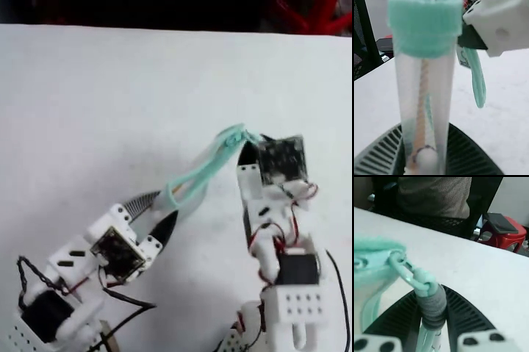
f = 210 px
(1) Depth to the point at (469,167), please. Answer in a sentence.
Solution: The point at (469,167) has a depth from the camera of 9.1 cm.
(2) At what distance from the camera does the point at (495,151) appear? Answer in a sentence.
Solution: From the viewpoint of this photo, the point at (495,151) is 26.1 cm away.
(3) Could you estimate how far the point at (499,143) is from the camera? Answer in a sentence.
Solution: Looking through the camera, the point at (499,143) is about 26.8 cm away.
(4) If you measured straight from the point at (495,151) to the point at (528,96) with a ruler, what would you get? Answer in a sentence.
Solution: A straight line from the point at (495,151) to the point at (528,96) would be 10.6 cm long.
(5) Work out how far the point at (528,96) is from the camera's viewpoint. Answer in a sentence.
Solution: The distance between the lens and the point at (528,96) is 31.6 cm.
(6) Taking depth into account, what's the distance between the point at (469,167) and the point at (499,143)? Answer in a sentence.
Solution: Between the point at (469,167) and the point at (499,143), the distance is 19.1 cm.
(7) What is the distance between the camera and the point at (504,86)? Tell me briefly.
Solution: The scene depth at the point at (504,86) is 34.5 cm.
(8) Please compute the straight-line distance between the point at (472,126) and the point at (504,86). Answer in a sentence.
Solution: The distance separating the point at (472,126) and the point at (504,86) is roughly 9.3 cm.
